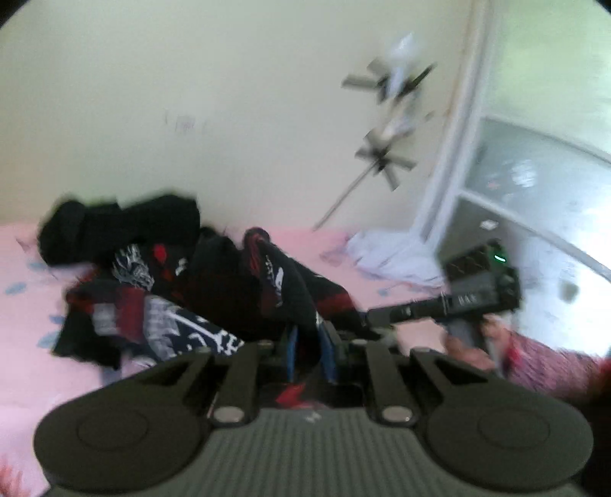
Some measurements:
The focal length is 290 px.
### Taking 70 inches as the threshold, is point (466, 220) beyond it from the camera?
nope

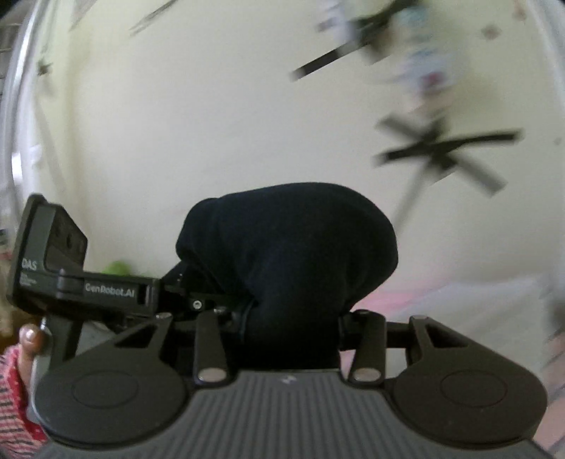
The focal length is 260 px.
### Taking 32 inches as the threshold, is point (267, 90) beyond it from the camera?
nope

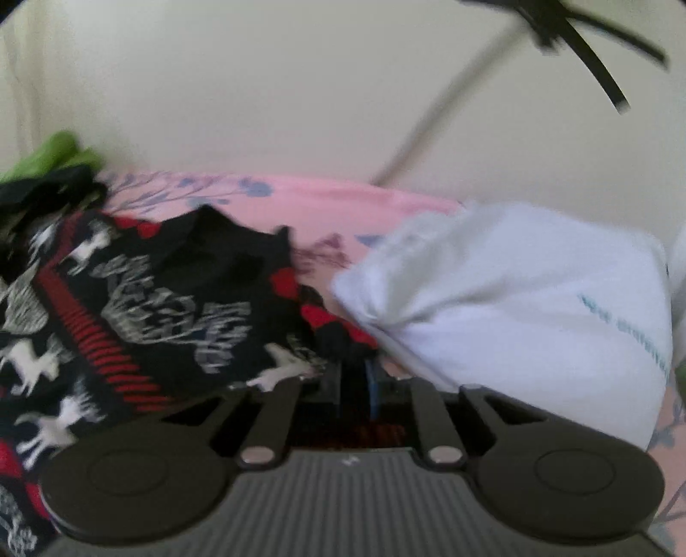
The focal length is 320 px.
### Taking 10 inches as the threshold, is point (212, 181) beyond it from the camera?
yep

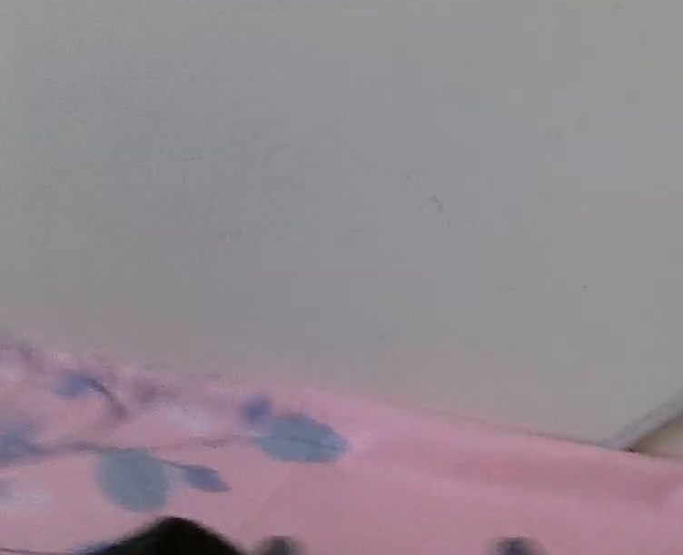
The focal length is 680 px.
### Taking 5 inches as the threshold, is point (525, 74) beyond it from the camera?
yep

